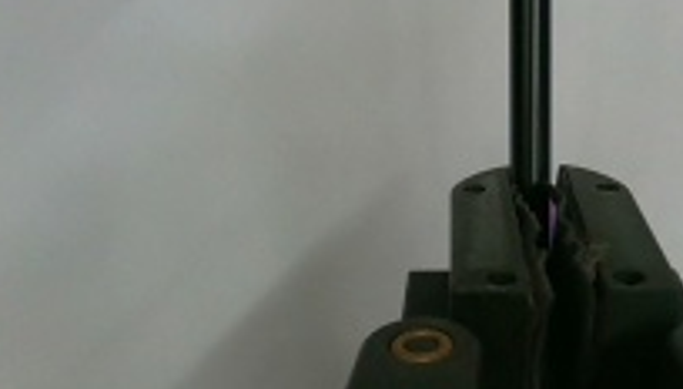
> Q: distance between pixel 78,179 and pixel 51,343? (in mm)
About 35 mm apart.
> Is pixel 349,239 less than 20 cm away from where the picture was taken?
Yes.
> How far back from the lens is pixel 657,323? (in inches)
It's 2.9 in away.
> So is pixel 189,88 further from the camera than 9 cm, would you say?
Yes.
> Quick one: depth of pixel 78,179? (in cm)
17.0 cm from the camera.
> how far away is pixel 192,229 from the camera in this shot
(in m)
0.163 m.
